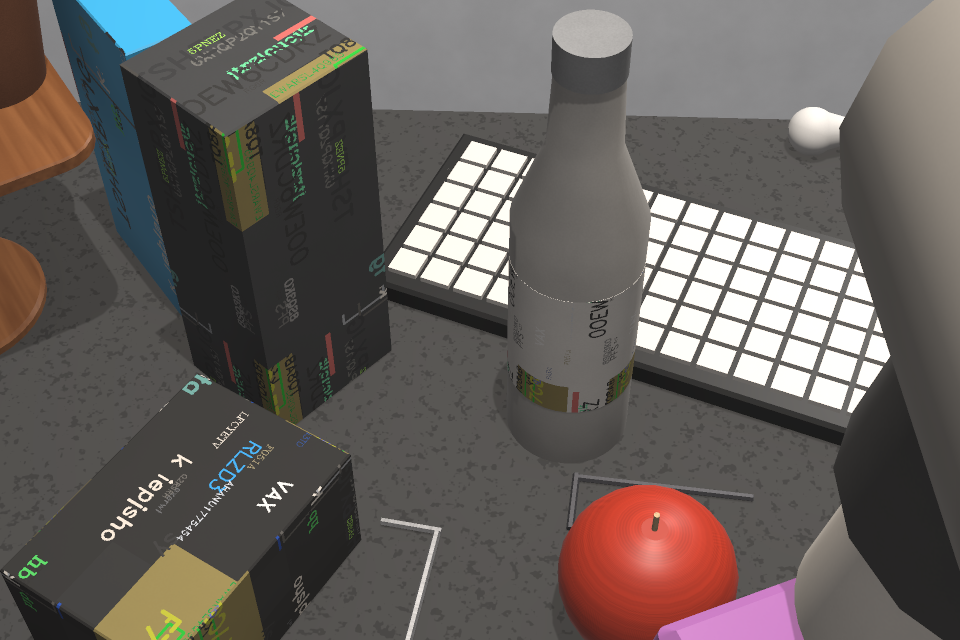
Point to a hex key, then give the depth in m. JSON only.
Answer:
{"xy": [624, 483], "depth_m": 0.653}

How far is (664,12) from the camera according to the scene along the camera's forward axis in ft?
3.96

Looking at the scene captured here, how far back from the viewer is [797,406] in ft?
2.20

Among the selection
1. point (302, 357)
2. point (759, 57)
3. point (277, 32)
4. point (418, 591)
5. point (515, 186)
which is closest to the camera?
point (277, 32)

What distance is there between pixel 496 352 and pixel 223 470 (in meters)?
0.18

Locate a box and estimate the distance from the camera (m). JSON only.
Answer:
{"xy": [267, 199], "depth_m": 0.572}

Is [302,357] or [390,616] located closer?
[390,616]

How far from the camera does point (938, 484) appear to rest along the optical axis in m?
0.25

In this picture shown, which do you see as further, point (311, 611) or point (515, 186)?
point (515, 186)

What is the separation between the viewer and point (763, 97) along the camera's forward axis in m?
1.27

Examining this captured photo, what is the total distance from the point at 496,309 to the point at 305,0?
23.44 inches

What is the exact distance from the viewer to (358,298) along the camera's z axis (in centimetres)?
66.3

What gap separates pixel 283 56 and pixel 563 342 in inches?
6.70

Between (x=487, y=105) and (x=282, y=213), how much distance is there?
2.402ft

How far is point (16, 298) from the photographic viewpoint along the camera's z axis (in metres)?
0.73

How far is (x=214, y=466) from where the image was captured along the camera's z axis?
58.1 centimetres

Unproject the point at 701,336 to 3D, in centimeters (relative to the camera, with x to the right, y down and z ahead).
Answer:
(11.3, 0.8, 69.7)

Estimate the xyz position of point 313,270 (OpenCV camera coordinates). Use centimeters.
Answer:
(-7.6, -2.2, 62.3)

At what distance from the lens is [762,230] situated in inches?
29.42
